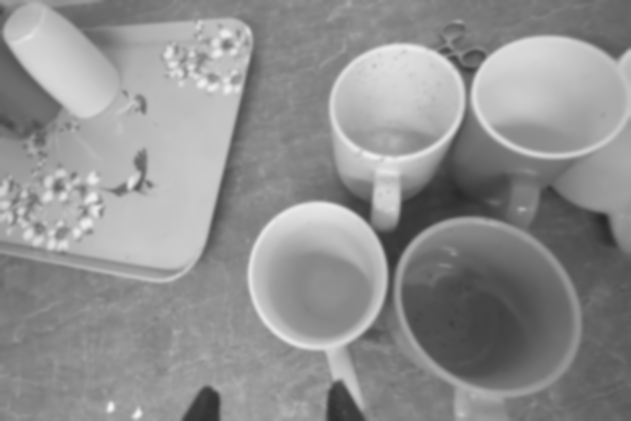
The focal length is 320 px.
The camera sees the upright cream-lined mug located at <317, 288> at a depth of 0.289m.
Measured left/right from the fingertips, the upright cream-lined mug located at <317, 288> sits 0.045m to the right.
